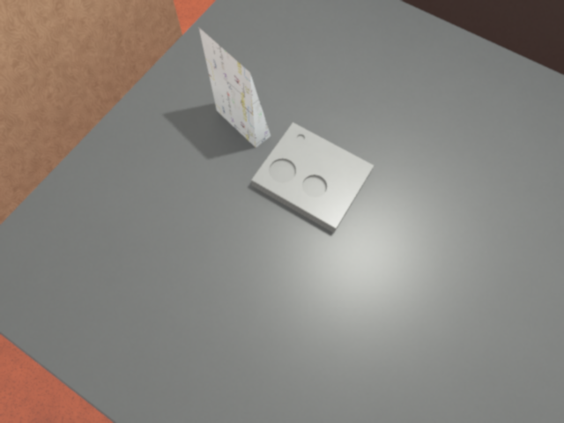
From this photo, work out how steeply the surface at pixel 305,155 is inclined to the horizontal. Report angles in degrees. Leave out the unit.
0
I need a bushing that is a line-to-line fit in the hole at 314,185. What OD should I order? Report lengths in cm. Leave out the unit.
3
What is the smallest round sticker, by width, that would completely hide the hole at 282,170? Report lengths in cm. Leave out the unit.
3
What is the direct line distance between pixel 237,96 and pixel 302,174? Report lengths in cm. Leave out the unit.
11
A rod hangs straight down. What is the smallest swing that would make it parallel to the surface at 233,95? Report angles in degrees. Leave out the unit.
0
